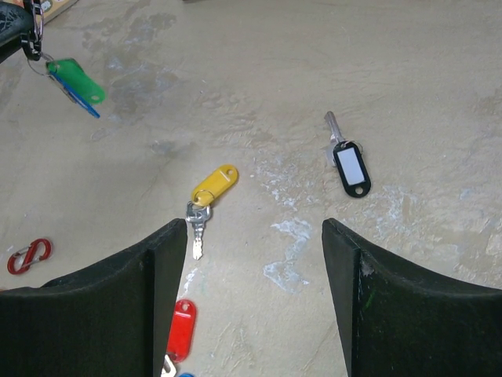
Horizontal centring requires the green tag to move toward the right.
In this photo, the way the green tag must go, left or right, to reach the red-tagged key seen at column 185, row 310 is right.
In this picture, the yellow-tagged key seen at column 223, row 177 is positioned, with respect to the green tag, to the right.
